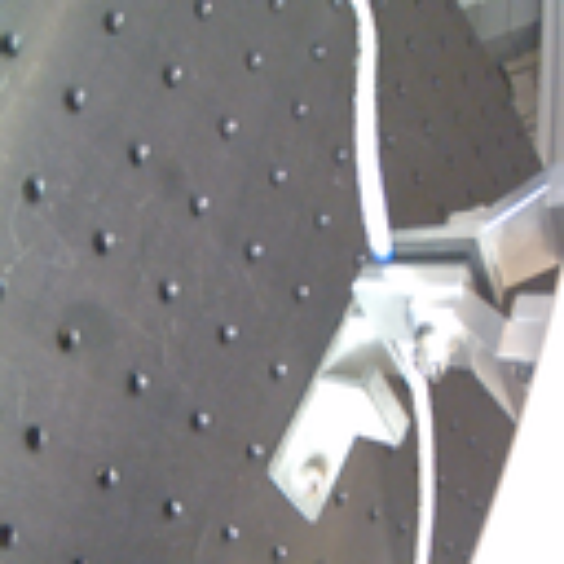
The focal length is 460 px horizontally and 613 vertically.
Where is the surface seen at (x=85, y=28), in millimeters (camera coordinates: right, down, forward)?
(-62, -61, 133)

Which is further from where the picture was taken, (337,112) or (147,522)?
(337,112)

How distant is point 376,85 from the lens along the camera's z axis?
0.211 metres

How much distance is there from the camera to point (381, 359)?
0.642 ft

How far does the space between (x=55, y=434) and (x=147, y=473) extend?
3.2cm

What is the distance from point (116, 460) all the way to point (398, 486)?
0.458ft

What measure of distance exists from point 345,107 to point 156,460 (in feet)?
0.443

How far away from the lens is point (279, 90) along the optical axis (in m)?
0.177

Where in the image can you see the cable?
(367,156)

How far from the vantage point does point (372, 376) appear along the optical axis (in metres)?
0.164

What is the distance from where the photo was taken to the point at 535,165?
1.053ft

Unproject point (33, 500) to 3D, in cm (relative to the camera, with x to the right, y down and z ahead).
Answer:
(-7.3, 4.9, 12.0)

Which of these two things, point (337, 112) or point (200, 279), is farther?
point (337, 112)

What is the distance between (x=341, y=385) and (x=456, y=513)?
5.19 inches

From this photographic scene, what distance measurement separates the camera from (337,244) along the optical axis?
193 millimetres

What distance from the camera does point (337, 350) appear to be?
0.616 feet

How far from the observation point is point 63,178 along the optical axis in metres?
0.129

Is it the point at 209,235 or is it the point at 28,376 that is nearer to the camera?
the point at 28,376
